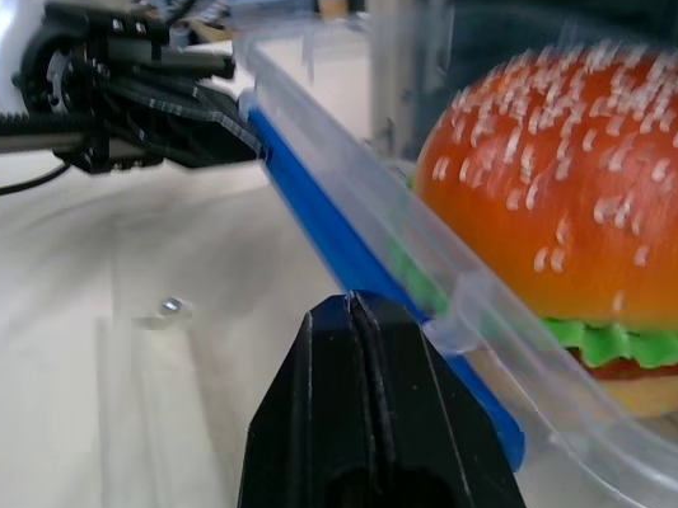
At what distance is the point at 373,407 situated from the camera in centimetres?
6.4

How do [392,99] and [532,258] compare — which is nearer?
[532,258]

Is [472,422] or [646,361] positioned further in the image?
[646,361]

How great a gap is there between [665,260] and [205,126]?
137 millimetres

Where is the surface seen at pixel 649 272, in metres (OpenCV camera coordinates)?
(0.068, 0.004, 0.110)

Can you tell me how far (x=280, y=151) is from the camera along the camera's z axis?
0.169 metres

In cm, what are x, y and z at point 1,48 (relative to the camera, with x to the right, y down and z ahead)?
(-12.7, -7.7, 18.6)

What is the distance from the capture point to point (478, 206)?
0.125 meters

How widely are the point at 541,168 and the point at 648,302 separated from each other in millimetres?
38

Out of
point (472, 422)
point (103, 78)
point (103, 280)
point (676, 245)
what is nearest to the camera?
point (472, 422)

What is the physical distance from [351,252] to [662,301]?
0.072 meters

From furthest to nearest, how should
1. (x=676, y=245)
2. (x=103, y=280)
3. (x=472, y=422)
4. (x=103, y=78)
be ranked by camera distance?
(x=103, y=280) → (x=103, y=78) → (x=676, y=245) → (x=472, y=422)

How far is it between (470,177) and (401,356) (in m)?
0.073

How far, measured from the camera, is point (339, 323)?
78mm

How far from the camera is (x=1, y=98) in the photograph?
19.1cm

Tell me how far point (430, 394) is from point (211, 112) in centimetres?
13.0

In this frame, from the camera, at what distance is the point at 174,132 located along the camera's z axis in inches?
6.89

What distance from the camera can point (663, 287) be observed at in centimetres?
11.0

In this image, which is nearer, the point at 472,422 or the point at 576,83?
the point at 472,422

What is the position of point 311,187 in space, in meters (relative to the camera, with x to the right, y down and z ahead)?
(-0.009, -0.021, 0.156)

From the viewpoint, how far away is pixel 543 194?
0.118 metres

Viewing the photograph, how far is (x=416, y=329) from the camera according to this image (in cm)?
7.6
